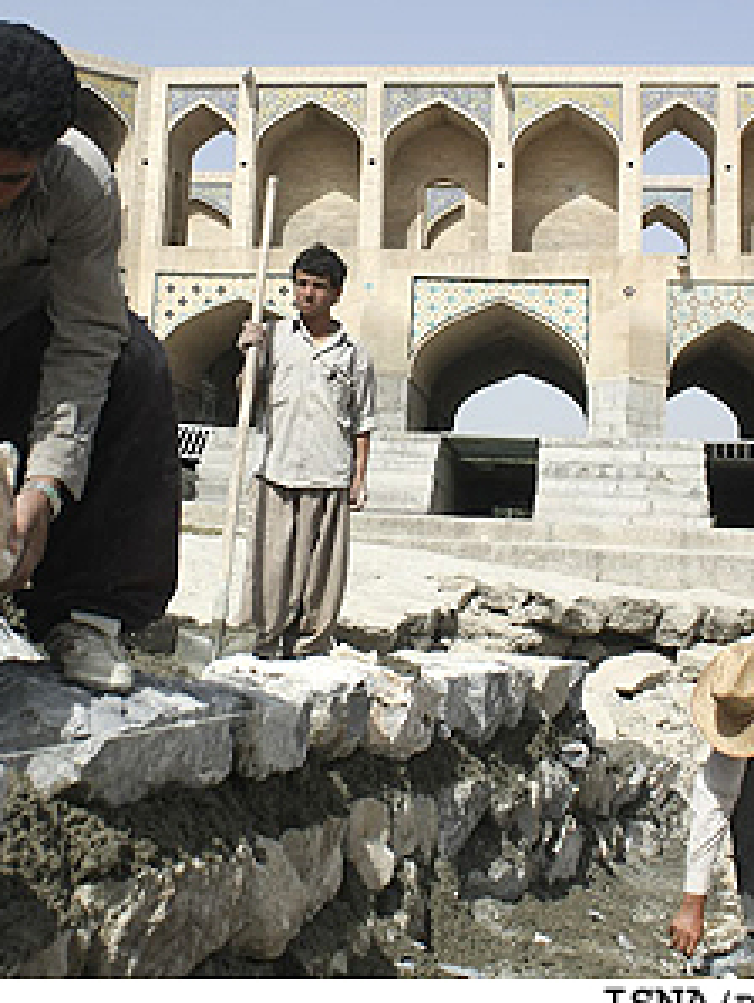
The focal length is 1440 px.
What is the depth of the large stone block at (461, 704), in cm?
406.2
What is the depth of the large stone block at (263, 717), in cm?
278.1
